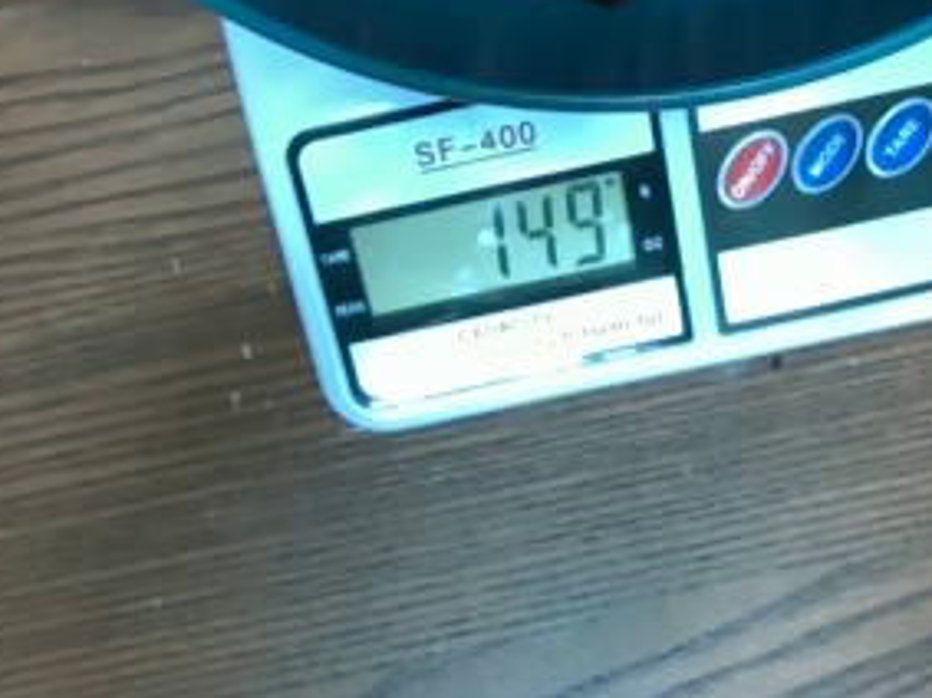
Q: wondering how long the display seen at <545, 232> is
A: About 5.2 centimetres.
